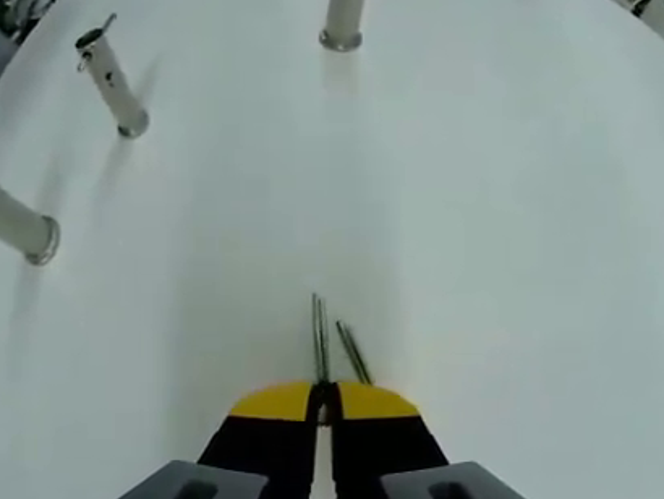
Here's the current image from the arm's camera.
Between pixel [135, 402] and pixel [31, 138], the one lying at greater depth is pixel [31, 138].
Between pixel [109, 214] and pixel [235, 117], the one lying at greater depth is pixel [235, 117].
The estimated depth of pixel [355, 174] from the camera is 15.5 centimetres.
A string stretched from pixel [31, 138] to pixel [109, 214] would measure 9.8 centimetres.
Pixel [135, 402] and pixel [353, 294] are 10.1 centimetres apart.
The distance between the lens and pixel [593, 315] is 14.6 centimetres.
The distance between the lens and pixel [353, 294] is 13.7 centimetres.
